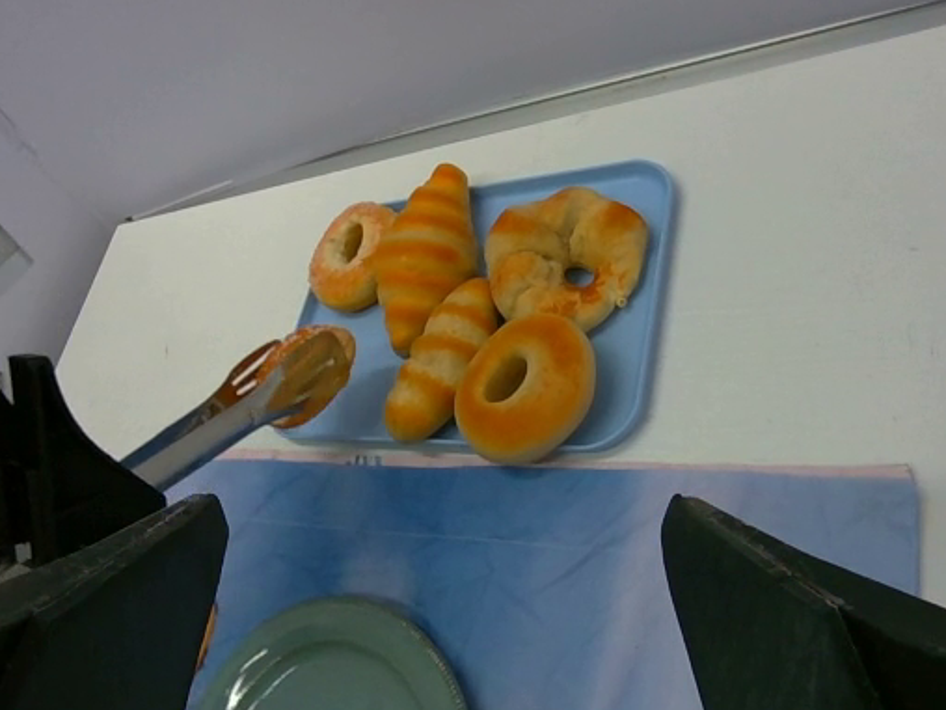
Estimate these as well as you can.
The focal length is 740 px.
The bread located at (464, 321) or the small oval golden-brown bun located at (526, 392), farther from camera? The bread.
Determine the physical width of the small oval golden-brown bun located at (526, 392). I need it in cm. Roughly 9.1 centimetres.
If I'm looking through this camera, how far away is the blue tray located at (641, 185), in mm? Roughly 515 millimetres.
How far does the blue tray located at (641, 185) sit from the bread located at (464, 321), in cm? Roughly 16.0 centimetres.
